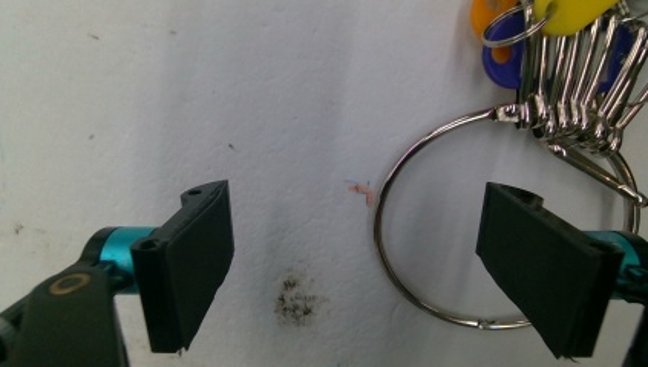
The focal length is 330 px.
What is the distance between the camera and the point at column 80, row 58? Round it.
around 13 centimetres
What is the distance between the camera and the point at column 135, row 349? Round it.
around 15 centimetres
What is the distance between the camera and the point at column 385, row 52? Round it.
around 12 centimetres
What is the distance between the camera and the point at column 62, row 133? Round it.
around 14 centimetres
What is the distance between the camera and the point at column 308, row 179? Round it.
around 13 centimetres
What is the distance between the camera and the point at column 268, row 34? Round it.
around 12 centimetres
